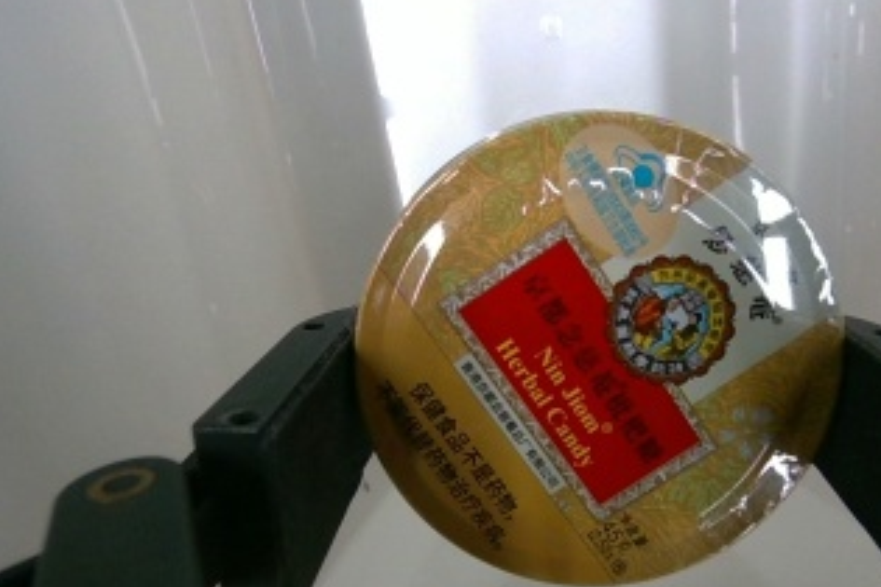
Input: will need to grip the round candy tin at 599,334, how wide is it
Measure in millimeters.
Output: 67 millimeters
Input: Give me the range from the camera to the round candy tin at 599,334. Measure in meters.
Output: 0.082 meters
